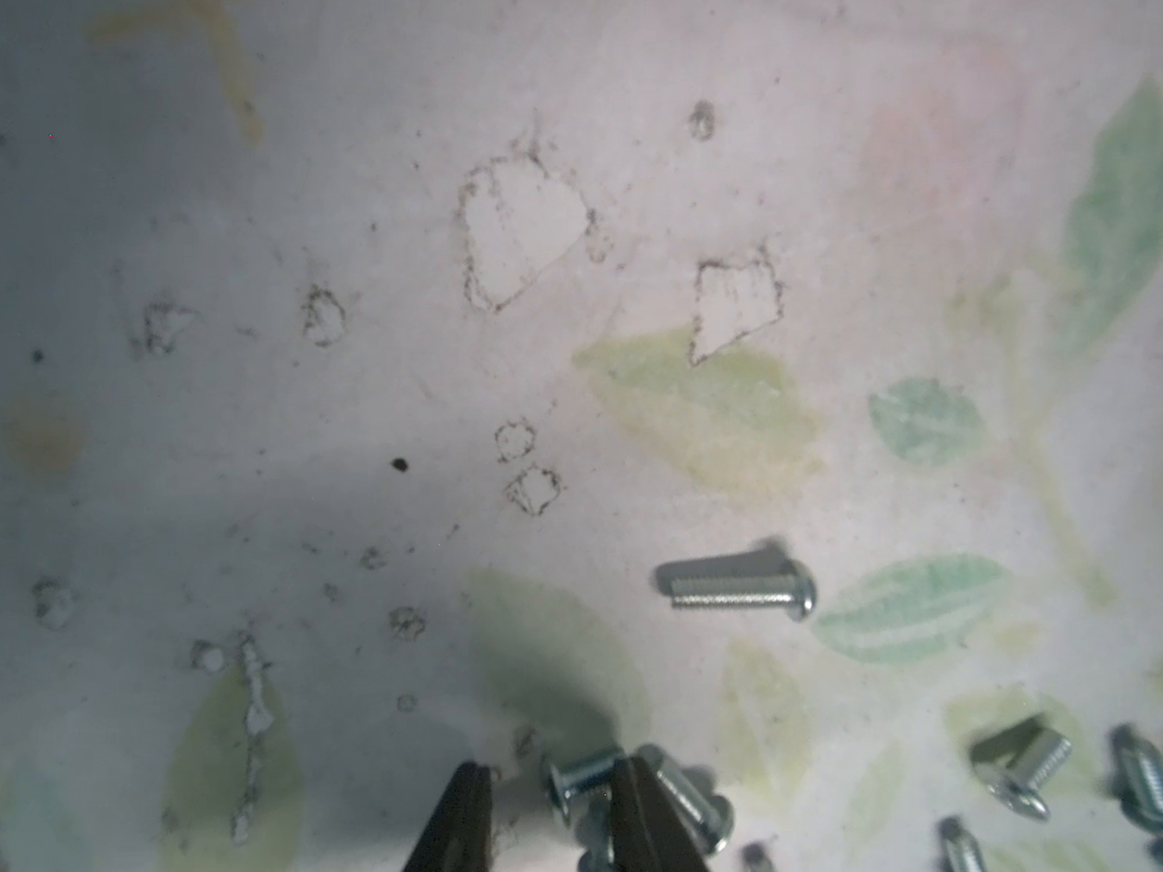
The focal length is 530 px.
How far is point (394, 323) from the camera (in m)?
0.080
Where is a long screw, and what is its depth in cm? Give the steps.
Pixel: (790, 591)
Opposite edges: (673, 606), (816, 591)
Span in pixels = √((816 - 673)² + (606 - 591)²) = 144 px
Physical span ≈ 2.4 cm
Depth = focal length · physical span / span in pixels = 530 · 2.4 / 144 = 8.8 cm
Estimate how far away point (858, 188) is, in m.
0.081
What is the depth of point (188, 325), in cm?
7.9
